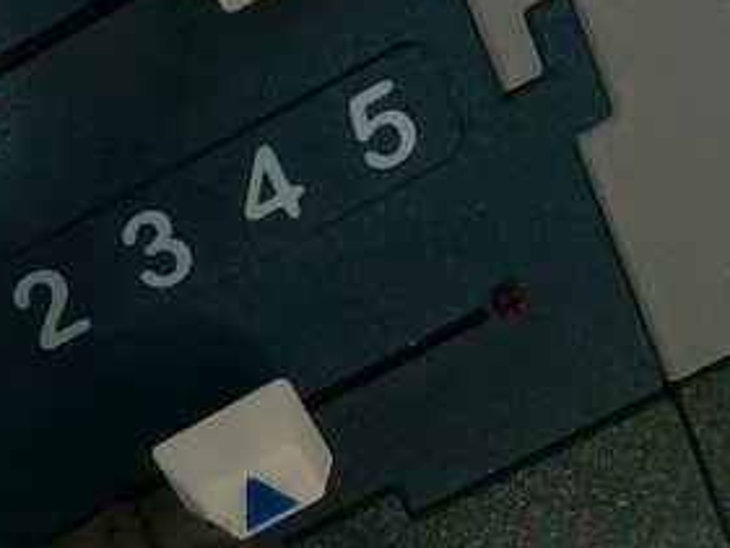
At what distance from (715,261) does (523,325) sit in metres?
0.025

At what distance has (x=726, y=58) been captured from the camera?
148 millimetres

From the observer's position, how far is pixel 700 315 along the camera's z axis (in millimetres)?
157

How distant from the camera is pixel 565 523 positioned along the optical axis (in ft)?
0.525

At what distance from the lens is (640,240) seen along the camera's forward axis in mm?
151

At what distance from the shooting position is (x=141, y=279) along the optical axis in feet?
0.439

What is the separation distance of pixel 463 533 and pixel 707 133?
5.8cm

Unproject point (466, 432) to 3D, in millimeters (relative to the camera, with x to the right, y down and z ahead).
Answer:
(12, 21, 152)

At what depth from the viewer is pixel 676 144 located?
0.149m

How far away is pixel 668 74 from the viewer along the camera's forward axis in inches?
5.78

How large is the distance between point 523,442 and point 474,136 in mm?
41

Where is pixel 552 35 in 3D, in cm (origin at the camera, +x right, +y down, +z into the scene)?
(2.0, -2.7, 14.1)

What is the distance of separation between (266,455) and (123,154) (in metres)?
0.039

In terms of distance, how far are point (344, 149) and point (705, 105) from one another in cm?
4.4

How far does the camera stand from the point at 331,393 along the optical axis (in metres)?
0.145

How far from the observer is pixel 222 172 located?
13.4 centimetres

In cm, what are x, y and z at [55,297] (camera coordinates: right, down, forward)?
(-3.7, 0.3, 13.2)

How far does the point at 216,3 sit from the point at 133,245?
0.029 metres
